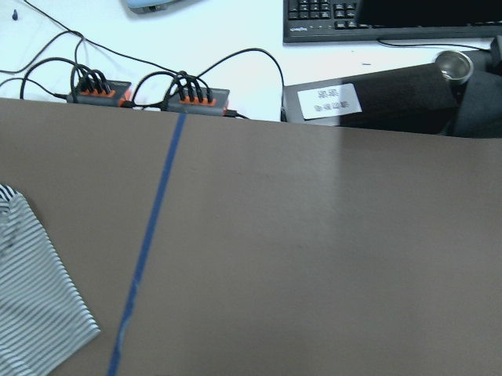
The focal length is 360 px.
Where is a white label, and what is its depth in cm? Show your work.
Pixel: (332, 101)
Opposite edges: (300, 106), (357, 97)
Apparent size = sqrt((357 - 300)**2 + (106 - 97)**2) = 58 px
Real size ~ 8.0 cm
Depth = focal length * real size / apparent size = 360 * 8.0 / 58 = 49.7 cm
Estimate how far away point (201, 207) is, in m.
0.43
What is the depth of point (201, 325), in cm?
37.7
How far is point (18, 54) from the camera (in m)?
0.71
